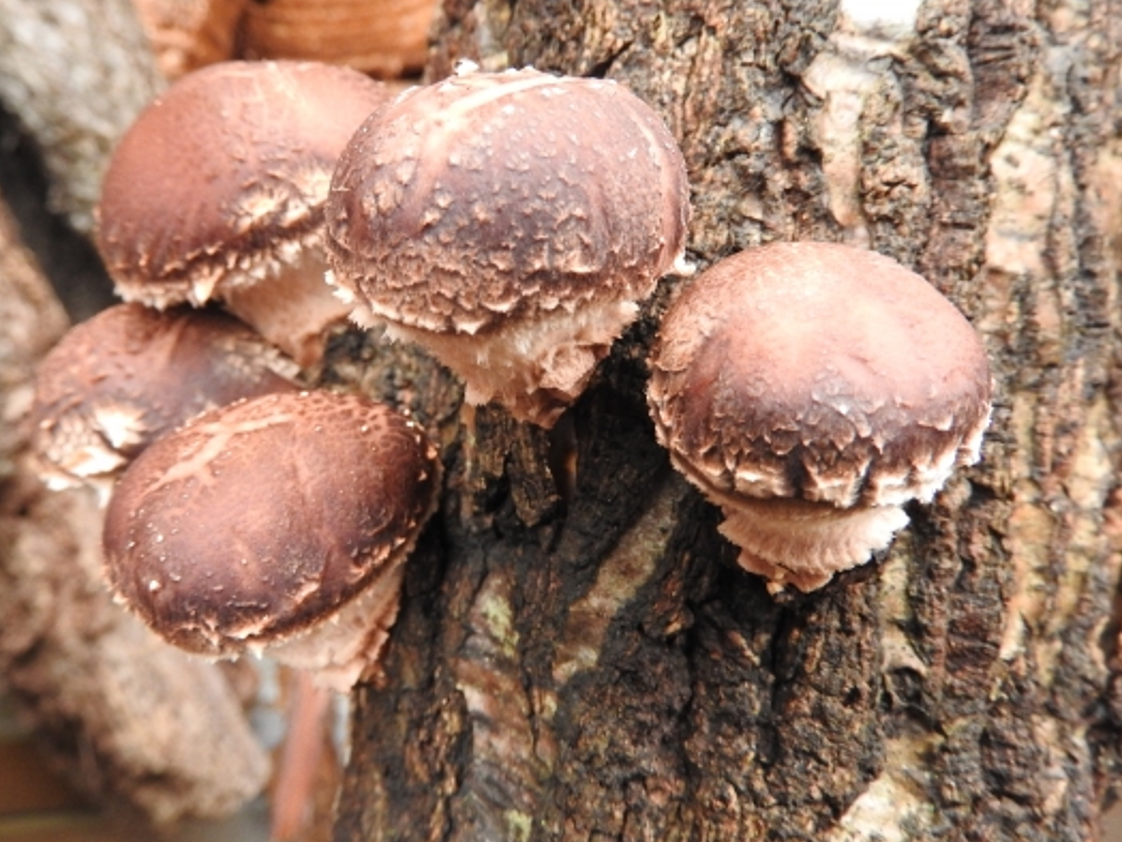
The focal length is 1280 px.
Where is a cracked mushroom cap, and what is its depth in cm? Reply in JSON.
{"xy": [510, 228], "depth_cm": 16.8}
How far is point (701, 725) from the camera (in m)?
0.201
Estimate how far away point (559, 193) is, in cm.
16.9
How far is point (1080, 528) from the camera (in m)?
0.210
